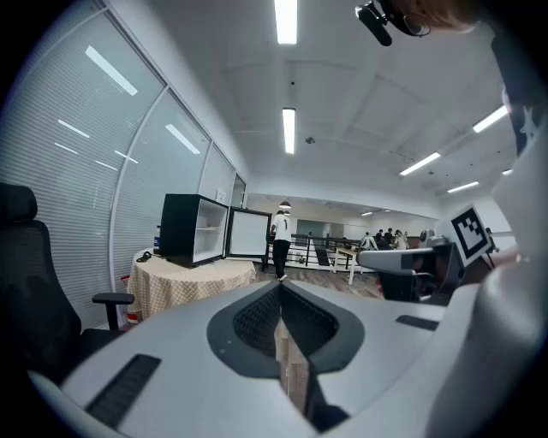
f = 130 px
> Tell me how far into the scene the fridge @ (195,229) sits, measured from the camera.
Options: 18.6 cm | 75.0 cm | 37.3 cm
75.0 cm
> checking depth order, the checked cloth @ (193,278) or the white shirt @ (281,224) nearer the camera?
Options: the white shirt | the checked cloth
the checked cloth
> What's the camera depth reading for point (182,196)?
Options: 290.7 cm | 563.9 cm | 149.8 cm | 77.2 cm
77.2 cm
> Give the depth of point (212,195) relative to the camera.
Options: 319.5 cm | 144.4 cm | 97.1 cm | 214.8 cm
214.8 cm
